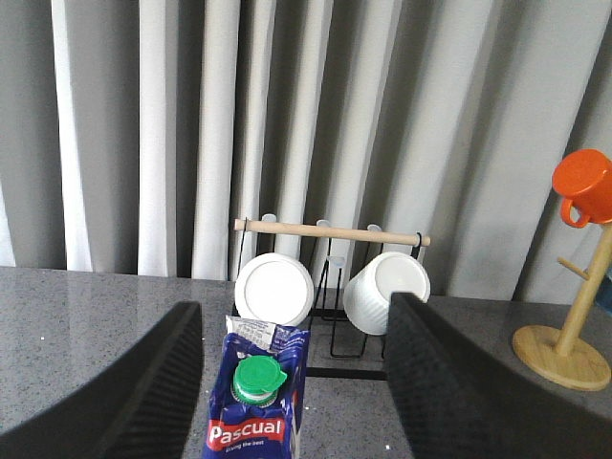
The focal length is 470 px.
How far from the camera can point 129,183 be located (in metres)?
0.735

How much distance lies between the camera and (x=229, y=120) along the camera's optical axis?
2.199 ft

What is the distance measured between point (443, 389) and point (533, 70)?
70.4cm

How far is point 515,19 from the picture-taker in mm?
662

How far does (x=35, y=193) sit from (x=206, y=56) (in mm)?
337

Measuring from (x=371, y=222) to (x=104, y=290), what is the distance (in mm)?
434

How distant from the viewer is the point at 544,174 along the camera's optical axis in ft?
2.401

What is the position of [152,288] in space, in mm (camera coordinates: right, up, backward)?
(-238, -124, -727)

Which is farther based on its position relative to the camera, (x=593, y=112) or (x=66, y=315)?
(x=593, y=112)

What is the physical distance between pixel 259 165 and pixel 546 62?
43.5 centimetres

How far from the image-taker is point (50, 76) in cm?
66.8

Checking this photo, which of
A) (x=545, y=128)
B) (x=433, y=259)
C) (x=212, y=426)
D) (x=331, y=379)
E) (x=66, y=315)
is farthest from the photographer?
(x=433, y=259)

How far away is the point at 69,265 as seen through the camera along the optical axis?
2.466 feet

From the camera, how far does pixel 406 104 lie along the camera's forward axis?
0.710 meters

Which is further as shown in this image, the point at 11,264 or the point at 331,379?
the point at 11,264

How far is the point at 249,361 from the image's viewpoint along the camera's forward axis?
0.324m

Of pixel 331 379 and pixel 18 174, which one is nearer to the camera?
pixel 331 379

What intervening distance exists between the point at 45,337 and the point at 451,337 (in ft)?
2.095

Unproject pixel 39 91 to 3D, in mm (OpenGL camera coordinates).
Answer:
(-376, 165, -667)

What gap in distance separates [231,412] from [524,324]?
2.076ft

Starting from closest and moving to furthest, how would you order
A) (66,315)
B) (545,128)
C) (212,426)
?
1. (212,426)
2. (66,315)
3. (545,128)

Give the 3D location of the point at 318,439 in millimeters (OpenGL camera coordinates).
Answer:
(13, -251, -513)

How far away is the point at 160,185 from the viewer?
0.701 meters
